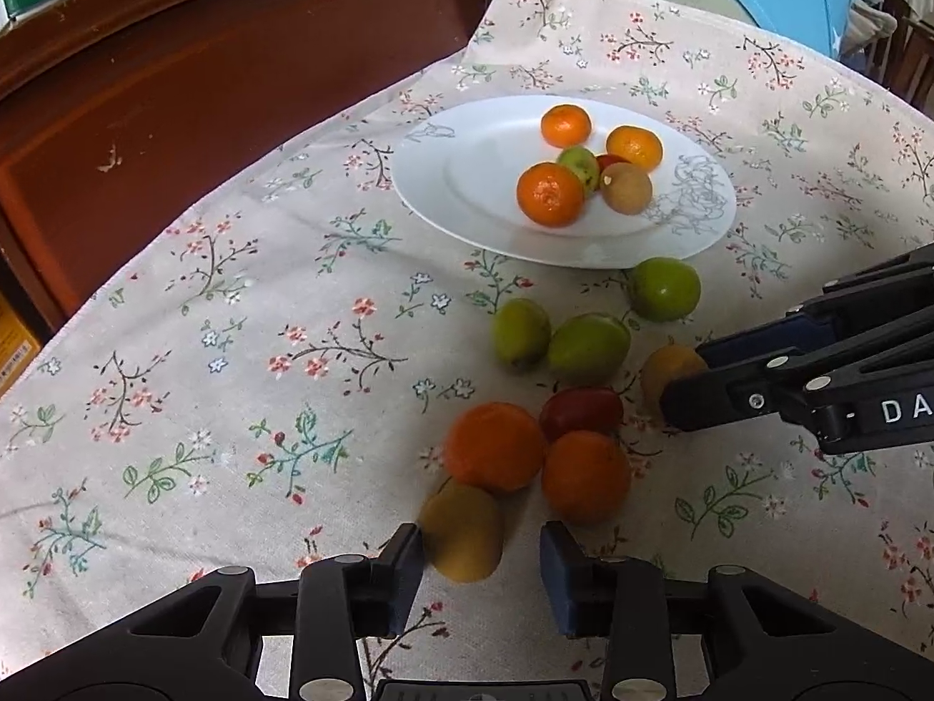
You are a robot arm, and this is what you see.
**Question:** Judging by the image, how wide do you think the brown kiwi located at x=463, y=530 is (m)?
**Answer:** Measured across, the brown kiwi located at x=463, y=530 comes to 0.027 m.

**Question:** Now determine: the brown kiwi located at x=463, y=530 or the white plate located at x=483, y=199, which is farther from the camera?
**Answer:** For the brown kiwi located at x=463, y=530 versus the white plate located at x=483, y=199, the deeper object is the white plate.

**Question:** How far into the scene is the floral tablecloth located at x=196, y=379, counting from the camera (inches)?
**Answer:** The depth of the floral tablecloth located at x=196, y=379 is 8.4 in.

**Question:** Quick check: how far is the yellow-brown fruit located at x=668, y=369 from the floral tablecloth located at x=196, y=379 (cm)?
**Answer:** In the real scene, the yellow-brown fruit located at x=668, y=369 and the floral tablecloth located at x=196, y=379 are separated by 19.7 cm, point to point.

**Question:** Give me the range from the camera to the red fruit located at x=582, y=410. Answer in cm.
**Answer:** The depth of the red fruit located at x=582, y=410 is 18.3 cm.

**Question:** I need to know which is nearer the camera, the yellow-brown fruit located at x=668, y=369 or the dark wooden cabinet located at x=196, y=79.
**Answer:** In the comparison between the yellow-brown fruit located at x=668, y=369 and the dark wooden cabinet located at x=196, y=79, the closer to the camera is the yellow-brown fruit.

